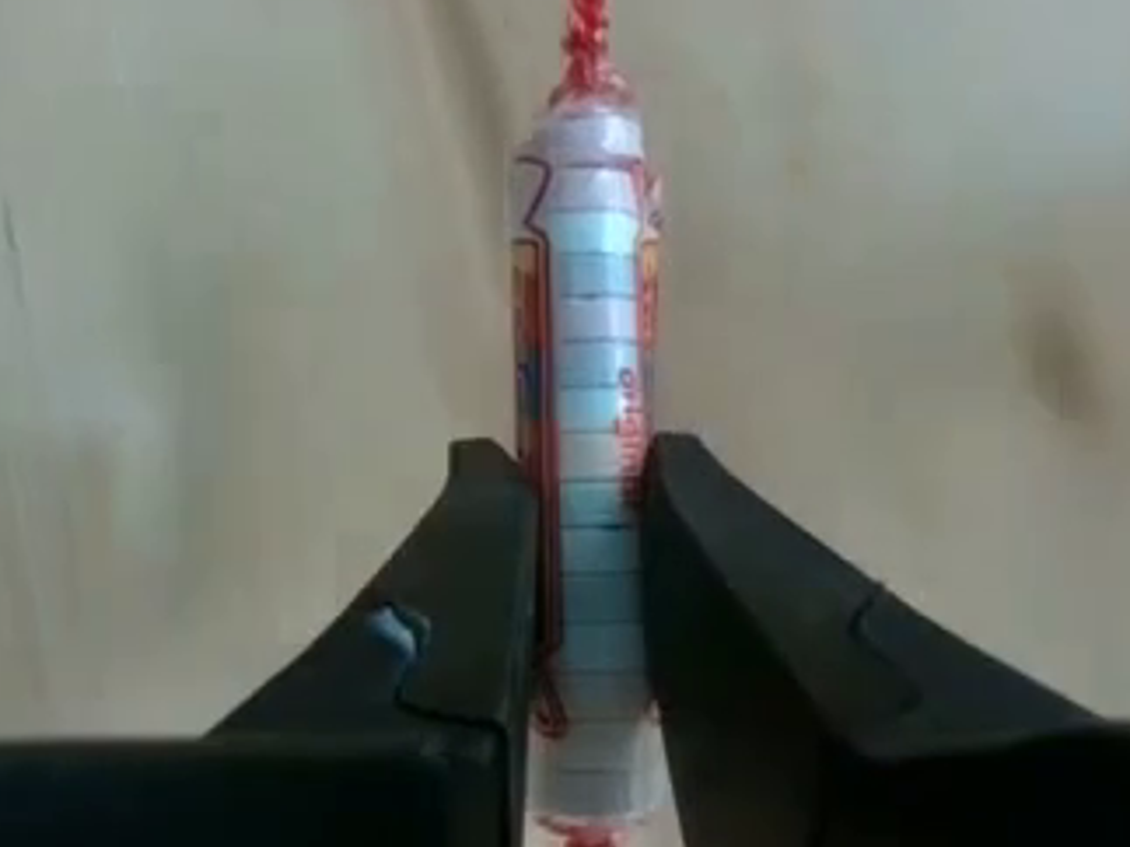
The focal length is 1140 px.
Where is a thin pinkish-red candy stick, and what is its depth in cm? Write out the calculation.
Location: (578, 481)
Opposite edges: (519, 441), (648, 441)
Size in pixels = 648 - 519 = 129 px
Real size ~ 1.1 cm
Distance from the camera = focal length * real size / size in pixels = 1140 * 1.1 / 129 = 9.7 cm
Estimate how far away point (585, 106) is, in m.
0.101
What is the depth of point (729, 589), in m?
0.079
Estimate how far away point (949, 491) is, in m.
0.152
